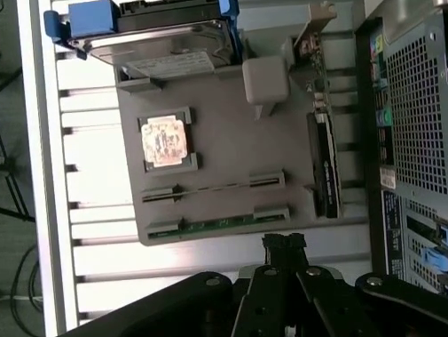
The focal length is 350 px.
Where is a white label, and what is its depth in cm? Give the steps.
Pixel: (191, 63)
Edge pixels: (138, 71), (210, 61)
Apparent size = √((210 - 138)² + (71 - 61)²) = 73 px
Actual size ≈ 6.2 cm
Distance from the camera = focal length · actual size / apparent size = 350 · 6.2 / 73 = 29.7 cm
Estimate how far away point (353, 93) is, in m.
0.373
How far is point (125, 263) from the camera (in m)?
0.371
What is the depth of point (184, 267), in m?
0.371
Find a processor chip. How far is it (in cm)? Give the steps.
Pixel: (163, 137)
Edge pixels: (161, 117), (167, 165)
Apparent size = √((167 - 161)² + (165 - 117)²) = 48 px
Actual size ≈ 4.9 cm
Distance from the camera = focal length · actual size / apparent size = 350 · 4.9 / 48 = 35.7 cm
